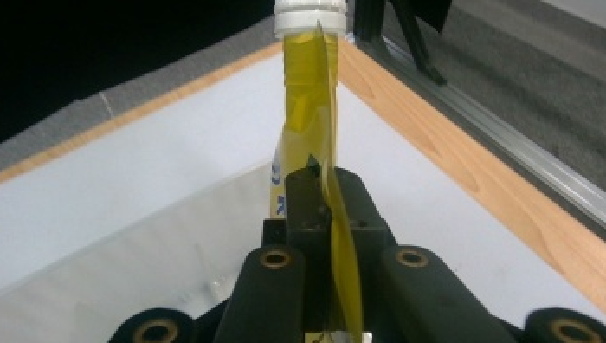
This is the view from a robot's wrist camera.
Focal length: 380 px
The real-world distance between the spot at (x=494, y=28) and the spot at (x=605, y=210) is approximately 79.8 centimeters.
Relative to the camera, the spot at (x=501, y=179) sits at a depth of 33.9 centimeters.
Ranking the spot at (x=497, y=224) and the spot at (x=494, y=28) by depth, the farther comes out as the spot at (x=494, y=28).
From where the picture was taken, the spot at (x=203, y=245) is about 24.1 centimeters away.
